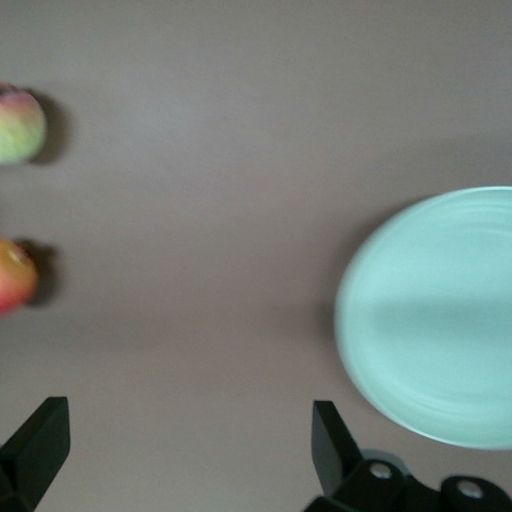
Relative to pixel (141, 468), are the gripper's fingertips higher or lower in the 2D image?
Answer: higher
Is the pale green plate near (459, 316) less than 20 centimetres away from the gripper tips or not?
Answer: no
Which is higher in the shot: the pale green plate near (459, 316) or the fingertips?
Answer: the pale green plate near (459, 316)
